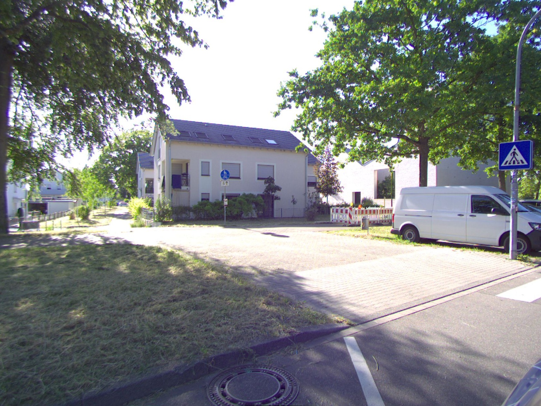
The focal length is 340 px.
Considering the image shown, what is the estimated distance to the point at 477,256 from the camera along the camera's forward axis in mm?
9221

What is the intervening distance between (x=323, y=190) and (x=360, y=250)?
29.2 m

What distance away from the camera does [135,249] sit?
29.3 feet

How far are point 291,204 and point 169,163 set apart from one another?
1291cm

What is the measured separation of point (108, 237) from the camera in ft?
42.5

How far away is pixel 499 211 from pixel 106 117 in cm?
1693

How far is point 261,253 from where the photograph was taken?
377 inches

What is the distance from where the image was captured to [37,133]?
18.4 m

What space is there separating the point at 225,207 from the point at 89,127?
13.9m

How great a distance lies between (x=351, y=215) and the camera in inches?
829

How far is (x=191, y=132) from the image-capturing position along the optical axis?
32.0 m

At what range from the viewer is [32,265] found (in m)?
6.77

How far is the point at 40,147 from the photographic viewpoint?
1792 cm

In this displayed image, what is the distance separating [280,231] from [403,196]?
18.7 ft

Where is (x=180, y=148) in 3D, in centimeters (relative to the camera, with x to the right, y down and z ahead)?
(-811, -474, 3033)

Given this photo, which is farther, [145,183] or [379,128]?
[145,183]

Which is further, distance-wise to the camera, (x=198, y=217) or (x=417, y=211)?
(x=198, y=217)

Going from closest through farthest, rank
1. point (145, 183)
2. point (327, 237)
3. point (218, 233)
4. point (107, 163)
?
point (327, 237)
point (218, 233)
point (145, 183)
point (107, 163)

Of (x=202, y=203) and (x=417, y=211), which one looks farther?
(x=202, y=203)

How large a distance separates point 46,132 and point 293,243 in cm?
1564

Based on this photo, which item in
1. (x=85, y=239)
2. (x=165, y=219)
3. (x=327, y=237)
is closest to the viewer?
(x=85, y=239)

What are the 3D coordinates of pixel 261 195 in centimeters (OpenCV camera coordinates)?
(-91, -79, 3426)

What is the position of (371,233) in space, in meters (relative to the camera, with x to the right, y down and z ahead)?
(4.35, 1.25, 14.43)
